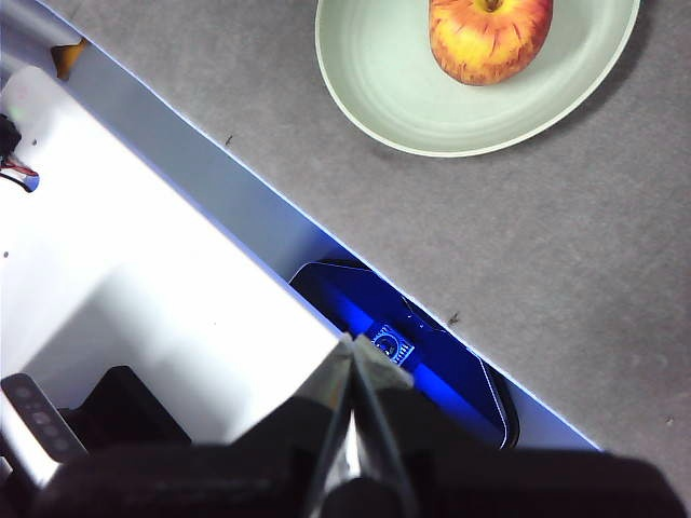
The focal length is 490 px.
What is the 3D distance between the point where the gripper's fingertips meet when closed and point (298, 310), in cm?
21.8

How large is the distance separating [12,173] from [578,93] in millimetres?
484

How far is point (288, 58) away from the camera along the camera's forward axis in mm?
371

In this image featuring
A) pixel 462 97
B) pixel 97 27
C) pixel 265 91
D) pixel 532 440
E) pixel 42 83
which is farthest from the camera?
pixel 532 440

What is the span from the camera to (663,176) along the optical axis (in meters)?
0.281

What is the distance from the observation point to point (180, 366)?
1.246 ft

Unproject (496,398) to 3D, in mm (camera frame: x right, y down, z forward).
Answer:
(255, 255, 879)

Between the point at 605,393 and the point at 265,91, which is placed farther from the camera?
the point at 265,91

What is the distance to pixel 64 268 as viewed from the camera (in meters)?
0.430

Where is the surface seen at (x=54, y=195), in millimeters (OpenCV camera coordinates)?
(-271, -56, 443)

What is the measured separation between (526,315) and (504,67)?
145 millimetres

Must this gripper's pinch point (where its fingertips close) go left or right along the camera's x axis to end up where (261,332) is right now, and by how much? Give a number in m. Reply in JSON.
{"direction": "left", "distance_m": 0.067}

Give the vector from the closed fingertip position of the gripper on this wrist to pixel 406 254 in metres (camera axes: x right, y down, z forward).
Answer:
(0.035, -0.028, 0.191)

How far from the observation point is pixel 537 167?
1.000 feet

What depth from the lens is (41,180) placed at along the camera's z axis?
45.2cm

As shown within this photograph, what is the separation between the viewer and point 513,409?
2.989ft

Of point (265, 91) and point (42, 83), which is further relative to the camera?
point (42, 83)

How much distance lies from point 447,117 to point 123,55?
288 mm

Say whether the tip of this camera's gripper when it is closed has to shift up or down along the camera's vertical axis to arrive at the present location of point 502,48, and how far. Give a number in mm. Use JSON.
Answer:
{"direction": "up", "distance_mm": 138}

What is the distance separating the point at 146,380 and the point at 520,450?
0.386 m

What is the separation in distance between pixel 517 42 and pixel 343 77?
0.127 m

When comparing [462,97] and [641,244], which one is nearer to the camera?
[641,244]

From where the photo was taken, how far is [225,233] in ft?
1.237

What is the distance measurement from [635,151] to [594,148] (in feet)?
0.072

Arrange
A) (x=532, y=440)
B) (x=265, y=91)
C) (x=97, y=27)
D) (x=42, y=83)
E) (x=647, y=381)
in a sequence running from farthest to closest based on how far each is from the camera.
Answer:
(x=532, y=440), (x=42, y=83), (x=97, y=27), (x=265, y=91), (x=647, y=381)

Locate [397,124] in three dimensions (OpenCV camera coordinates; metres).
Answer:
(0.029, -0.090, 0.330)

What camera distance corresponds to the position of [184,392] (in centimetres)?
37.8
